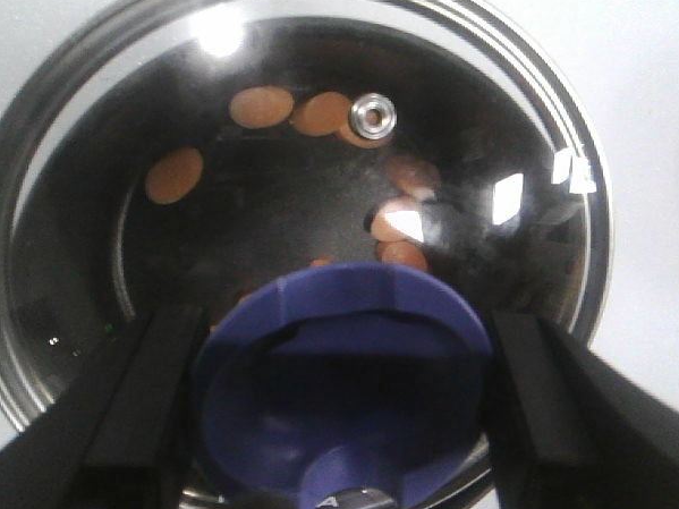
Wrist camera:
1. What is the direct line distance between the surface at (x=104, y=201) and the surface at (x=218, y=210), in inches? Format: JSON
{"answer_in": 1.8}
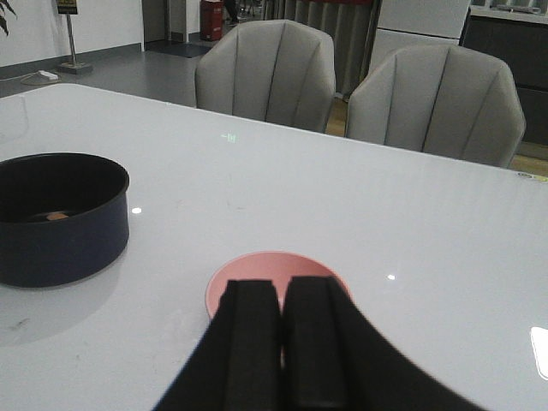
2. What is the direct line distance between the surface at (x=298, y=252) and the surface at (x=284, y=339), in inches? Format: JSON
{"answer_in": 18.2}
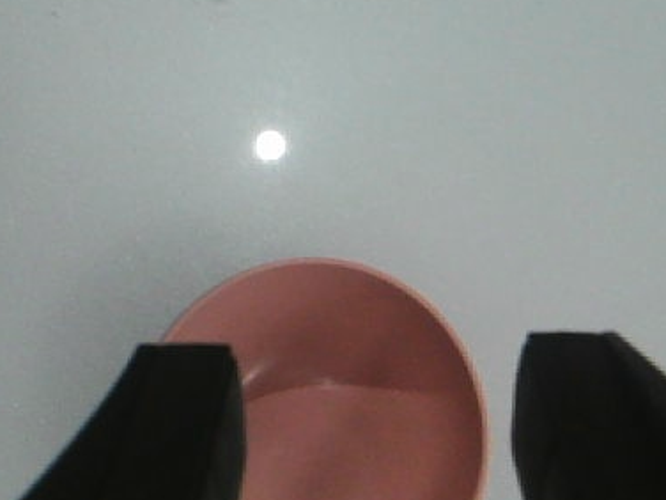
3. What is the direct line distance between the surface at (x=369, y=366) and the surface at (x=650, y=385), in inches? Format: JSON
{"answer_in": 11.2}
